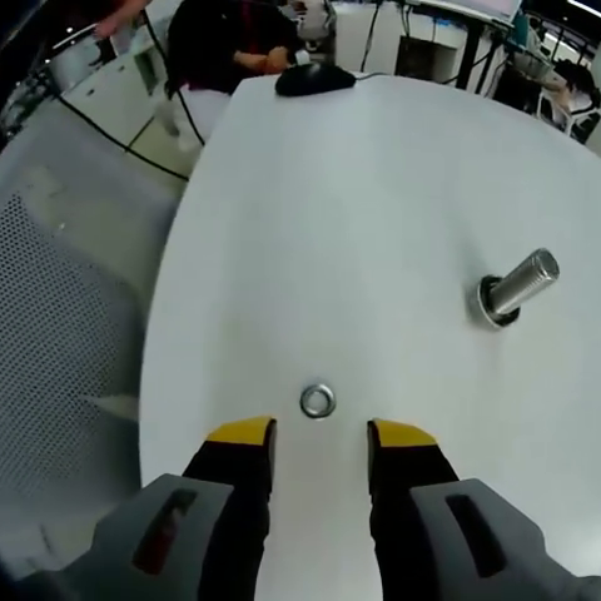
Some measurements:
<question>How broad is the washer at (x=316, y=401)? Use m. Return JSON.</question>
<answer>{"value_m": 0.019}</answer>
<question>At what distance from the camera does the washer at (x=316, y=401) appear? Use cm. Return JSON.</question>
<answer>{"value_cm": 13.4}</answer>
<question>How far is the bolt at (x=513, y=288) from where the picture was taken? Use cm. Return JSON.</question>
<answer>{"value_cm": 10.9}</answer>
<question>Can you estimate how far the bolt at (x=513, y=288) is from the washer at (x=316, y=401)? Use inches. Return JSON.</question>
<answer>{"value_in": 4.8}</answer>
